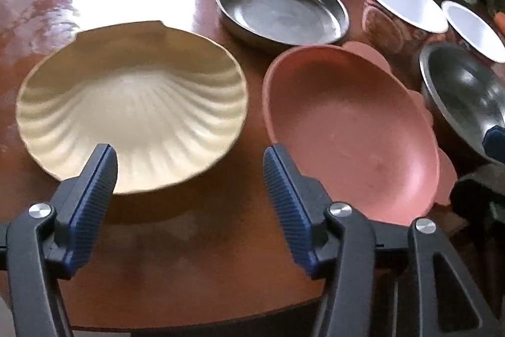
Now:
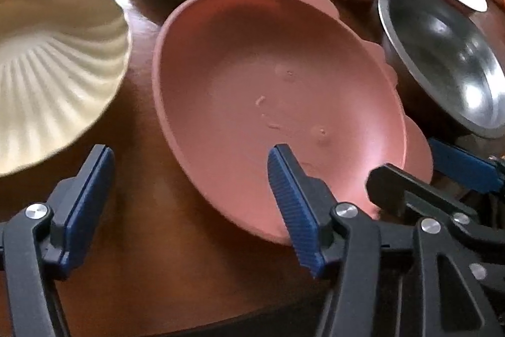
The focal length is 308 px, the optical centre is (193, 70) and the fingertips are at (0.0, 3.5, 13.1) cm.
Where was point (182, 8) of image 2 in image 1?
[278, 61]
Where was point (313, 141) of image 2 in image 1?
[370, 169]
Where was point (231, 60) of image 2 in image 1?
[311, 105]
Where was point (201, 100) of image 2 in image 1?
[289, 136]
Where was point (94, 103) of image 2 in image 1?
[218, 139]
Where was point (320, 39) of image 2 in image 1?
[377, 89]
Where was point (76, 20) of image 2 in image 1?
[191, 65]
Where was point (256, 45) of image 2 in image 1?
[330, 92]
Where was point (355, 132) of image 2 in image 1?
[401, 163]
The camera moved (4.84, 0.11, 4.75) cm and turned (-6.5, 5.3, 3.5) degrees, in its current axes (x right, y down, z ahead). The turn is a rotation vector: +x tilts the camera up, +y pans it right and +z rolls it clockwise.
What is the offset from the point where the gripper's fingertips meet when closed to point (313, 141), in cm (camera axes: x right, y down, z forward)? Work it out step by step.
Match in image 1: (370, 169)
Lens distortion: too large to triangulate
Depth ≈ 15.6 cm
Right of the camera ≈ 6.6 cm
Down from the camera ≈ 3.9 cm
From the fingertips = (right, down, depth) − fingertips = (6.6, 3.9, 15.6) − (0.0, 3.5, 13.1) = (6.6, 0.4, 2.5) cm
Would the fingertips close on that exact spot? no
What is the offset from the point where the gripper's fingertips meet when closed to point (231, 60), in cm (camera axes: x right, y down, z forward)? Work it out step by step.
Match in image 1: (311, 105)
Lens distortion: too large to triangulate
Depth ≈ 18.4 cm
Right of the camera = (x − centre x) × depth ÷ focal length = (231 − 193) × 18.4 ÷ 308 = 2.3 cm
Down from the camera = (y − centre y) × depth ÷ focal length = (60 − 70) × 18.4 ÷ 308 = -0.6 cm
From the fingertips = (right, down, depth) − fingertips = (2.3, -0.6, 18.4) − (0.0, 3.5, 13.1) = (2.3, -4.1, 5.3) cm
Would the fingertips close on that exact spot? no
